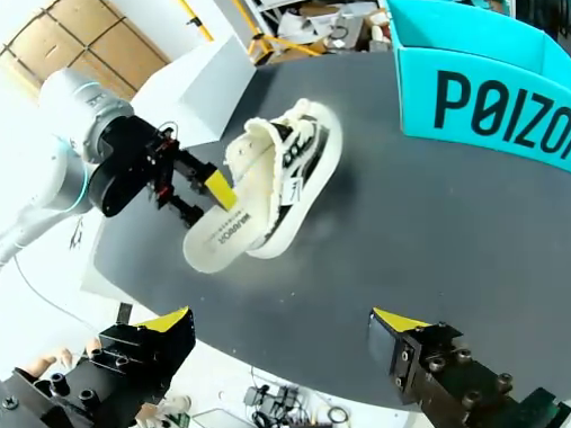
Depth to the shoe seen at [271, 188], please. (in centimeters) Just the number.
29.5

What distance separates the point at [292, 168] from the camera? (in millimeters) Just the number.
288

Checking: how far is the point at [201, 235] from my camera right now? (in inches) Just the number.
9.8

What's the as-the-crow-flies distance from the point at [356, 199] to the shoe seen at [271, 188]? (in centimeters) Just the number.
11.5

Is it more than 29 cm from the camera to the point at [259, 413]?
yes

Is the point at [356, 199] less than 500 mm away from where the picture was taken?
yes

